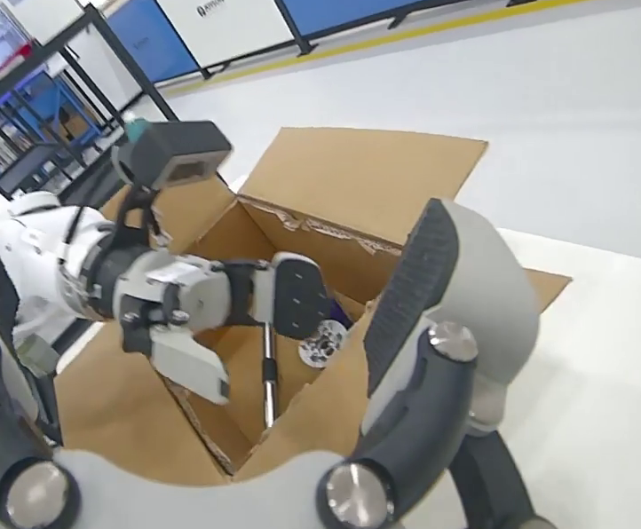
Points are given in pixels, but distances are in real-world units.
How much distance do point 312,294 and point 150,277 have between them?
0.112 metres

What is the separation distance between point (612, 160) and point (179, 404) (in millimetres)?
1370

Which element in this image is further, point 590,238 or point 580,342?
point 590,238

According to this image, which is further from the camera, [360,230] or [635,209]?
[635,209]

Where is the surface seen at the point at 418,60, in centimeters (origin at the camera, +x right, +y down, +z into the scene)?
(50.9, -100.6, 217.6)

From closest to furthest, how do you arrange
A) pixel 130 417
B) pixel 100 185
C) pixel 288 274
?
pixel 288 274, pixel 130 417, pixel 100 185

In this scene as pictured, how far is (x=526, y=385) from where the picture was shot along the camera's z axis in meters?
0.450

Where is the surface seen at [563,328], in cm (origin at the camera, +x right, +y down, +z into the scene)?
(22.1, 5.9, 46.4)

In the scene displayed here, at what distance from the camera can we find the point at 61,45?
2.537 feet

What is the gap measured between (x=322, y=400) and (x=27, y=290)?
24.0 cm

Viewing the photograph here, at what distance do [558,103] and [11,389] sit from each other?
179.9 cm

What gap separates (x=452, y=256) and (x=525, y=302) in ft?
0.050

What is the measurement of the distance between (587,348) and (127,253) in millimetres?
405

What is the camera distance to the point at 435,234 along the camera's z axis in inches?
3.74

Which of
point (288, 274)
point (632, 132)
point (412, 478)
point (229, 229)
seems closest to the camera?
point (412, 478)

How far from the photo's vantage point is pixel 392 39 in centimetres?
248.5

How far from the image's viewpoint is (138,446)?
0.384m

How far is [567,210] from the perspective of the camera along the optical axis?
1276 millimetres

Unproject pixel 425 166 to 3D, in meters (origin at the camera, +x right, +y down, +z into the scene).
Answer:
(0.098, -0.089, 0.426)

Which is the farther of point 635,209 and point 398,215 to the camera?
point 635,209

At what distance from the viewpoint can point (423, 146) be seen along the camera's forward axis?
0.439m

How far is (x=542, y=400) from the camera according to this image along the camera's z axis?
436 millimetres

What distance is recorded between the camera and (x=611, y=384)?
0.420 meters
